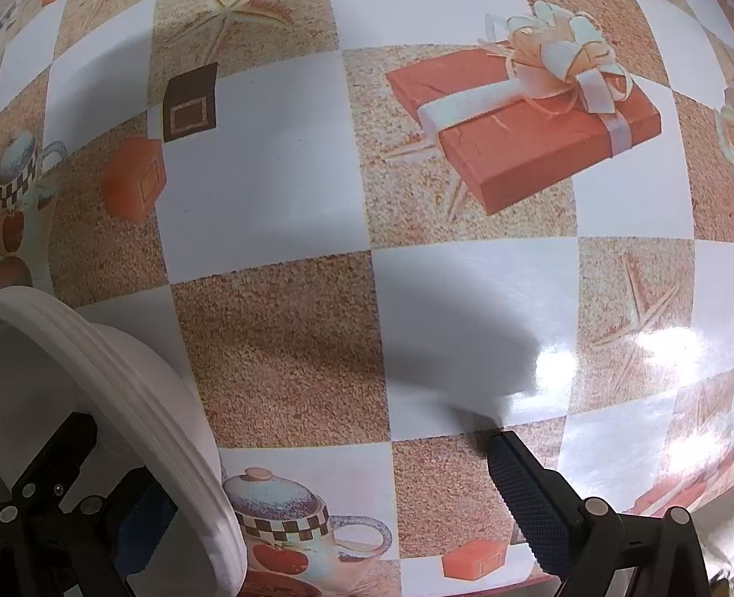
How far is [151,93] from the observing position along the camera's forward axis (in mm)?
77

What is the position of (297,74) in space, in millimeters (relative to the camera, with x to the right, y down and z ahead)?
(-17, -61, 77)

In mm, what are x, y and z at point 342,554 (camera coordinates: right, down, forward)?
(-9, 109, 117)

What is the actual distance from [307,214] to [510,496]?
10.1 cm

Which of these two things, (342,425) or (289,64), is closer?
(289,64)

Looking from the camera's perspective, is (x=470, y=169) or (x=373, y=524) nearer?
(x=470, y=169)

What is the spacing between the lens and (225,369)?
0.319 ft

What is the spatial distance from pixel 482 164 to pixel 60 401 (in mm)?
176

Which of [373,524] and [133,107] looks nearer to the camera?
[133,107]

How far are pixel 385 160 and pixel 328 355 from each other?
5.5 cm

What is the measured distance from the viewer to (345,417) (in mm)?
100

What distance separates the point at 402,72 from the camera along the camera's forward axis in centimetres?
7.6

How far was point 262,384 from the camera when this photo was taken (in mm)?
98

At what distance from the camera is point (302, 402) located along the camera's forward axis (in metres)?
0.099

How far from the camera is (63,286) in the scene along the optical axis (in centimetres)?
9.2

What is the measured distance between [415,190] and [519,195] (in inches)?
1.13

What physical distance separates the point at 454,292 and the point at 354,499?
8.1cm

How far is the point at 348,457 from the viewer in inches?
4.09

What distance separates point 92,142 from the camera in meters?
0.080

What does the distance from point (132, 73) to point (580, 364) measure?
17.4 cm

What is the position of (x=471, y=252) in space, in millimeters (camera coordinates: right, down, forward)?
(28, -12, 88)
